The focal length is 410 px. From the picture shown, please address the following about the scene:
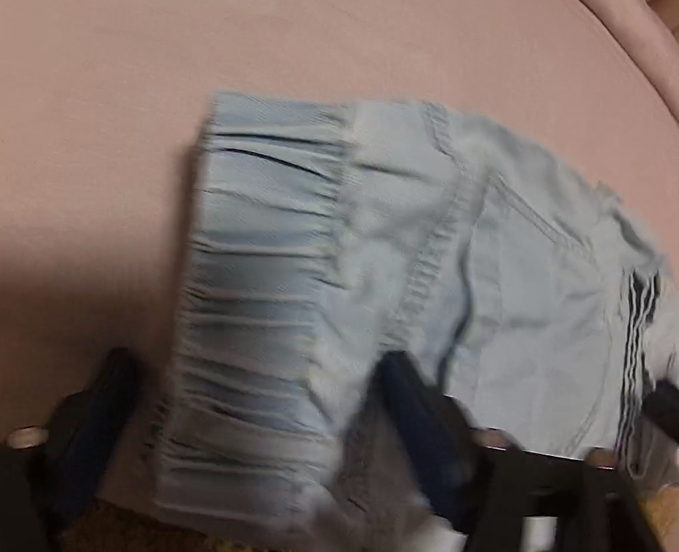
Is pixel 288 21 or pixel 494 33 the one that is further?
pixel 494 33

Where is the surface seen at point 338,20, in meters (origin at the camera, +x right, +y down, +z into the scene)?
(0.005, -0.133, 0.185)

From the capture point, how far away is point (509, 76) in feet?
0.832

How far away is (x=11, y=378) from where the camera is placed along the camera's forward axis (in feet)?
0.289

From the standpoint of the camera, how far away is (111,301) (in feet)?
0.356

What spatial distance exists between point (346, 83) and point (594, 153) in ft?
0.819

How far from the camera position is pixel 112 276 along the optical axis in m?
0.110

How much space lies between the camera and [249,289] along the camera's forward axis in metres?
0.102

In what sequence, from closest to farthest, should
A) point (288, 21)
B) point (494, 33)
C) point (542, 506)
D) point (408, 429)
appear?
point (542, 506)
point (408, 429)
point (288, 21)
point (494, 33)

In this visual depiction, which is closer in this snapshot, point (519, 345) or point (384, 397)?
point (384, 397)

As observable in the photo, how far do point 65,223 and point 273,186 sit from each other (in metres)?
0.068

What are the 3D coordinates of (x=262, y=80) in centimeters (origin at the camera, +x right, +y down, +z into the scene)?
(-3.0, -8.1, 15.3)

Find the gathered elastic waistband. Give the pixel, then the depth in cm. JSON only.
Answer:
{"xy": [260, 298], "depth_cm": 10.2}

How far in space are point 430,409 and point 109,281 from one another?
0.318ft

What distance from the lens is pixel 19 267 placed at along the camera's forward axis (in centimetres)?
9.6

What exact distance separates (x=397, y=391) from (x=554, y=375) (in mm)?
118

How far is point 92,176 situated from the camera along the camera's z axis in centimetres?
11.3

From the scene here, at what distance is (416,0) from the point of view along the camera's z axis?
0.748 feet
